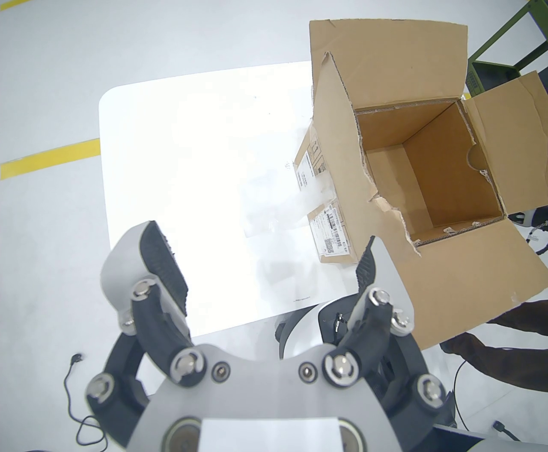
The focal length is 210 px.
In the real scene, the point at column 252, row 134 and the box at column 386, row 63 are separated by 29 centimetres, point to point.
The depth of the box at column 386, row 63 is 30 centimetres.
The point at column 273, row 100 sits 50 centimetres from the camera.
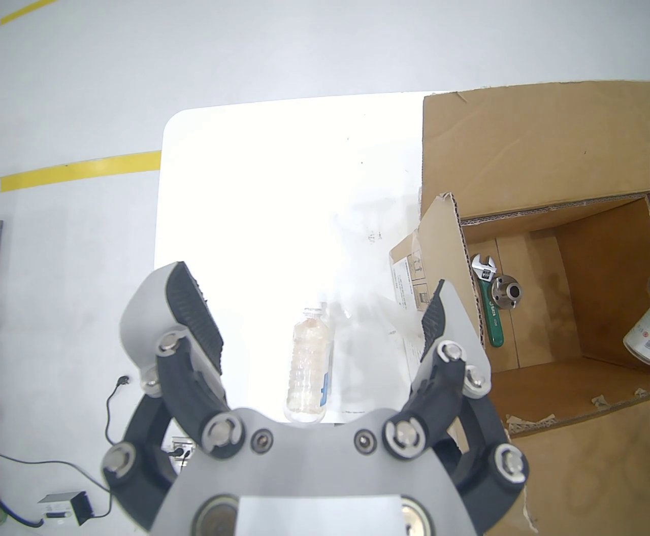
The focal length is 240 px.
In the real scene, the point at column 169, row 144 and the point at column 520, row 209 are separated by 60 centimetres, point to point.
The depth of the point at column 520, row 209 is 26 centimetres.
The point at column 273, row 42 sits 120 centimetres from the camera.
